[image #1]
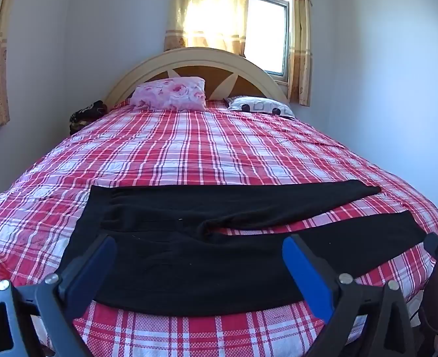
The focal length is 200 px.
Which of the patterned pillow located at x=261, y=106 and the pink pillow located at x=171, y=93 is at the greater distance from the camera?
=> patterned pillow
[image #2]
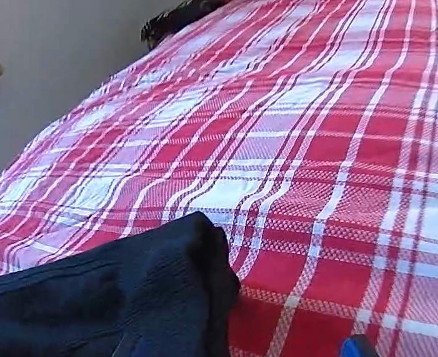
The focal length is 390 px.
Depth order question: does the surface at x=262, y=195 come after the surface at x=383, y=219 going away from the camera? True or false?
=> true
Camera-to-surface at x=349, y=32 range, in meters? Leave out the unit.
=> 0.564
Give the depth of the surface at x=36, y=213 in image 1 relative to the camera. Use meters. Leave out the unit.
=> 0.274
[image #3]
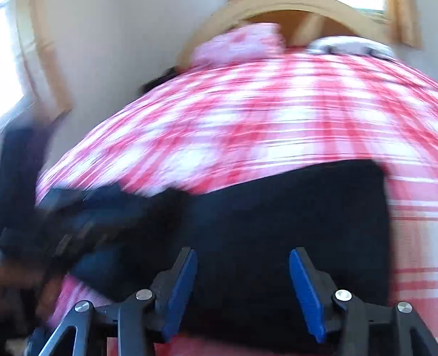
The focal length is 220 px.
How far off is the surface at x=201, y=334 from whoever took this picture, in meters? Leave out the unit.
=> 0.117
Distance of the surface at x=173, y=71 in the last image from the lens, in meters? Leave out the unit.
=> 1.911
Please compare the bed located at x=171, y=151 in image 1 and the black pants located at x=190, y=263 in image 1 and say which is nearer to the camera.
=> black pants
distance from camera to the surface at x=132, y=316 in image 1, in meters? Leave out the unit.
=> 0.179
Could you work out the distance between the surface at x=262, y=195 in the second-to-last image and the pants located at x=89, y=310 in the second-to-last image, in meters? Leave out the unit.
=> 0.147
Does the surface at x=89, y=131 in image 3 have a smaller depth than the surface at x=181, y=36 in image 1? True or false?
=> false
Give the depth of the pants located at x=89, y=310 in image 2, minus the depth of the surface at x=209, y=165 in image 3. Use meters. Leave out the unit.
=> -0.127
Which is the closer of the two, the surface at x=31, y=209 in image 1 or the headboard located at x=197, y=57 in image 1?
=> surface at x=31, y=209 in image 1
